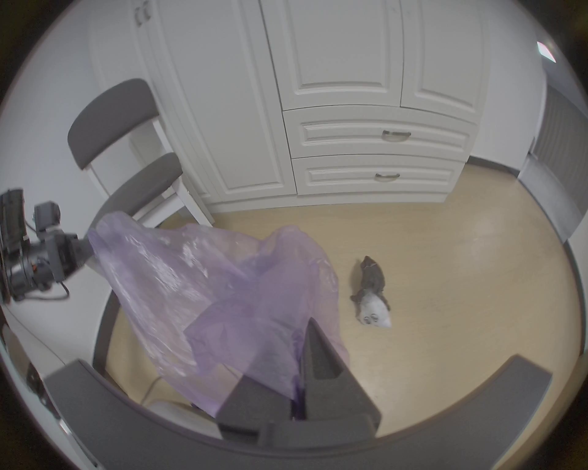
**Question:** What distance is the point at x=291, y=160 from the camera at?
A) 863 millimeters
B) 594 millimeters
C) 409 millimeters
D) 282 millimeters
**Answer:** B) 594 millimeters

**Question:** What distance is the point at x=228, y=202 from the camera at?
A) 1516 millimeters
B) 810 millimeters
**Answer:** B) 810 millimeters

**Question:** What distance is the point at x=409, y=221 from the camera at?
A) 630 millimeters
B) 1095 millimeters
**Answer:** A) 630 millimeters

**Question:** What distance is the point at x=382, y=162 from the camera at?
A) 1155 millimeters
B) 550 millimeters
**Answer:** B) 550 millimeters

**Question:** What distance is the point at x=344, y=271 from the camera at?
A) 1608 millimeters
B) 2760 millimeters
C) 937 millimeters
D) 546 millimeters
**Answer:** D) 546 millimeters

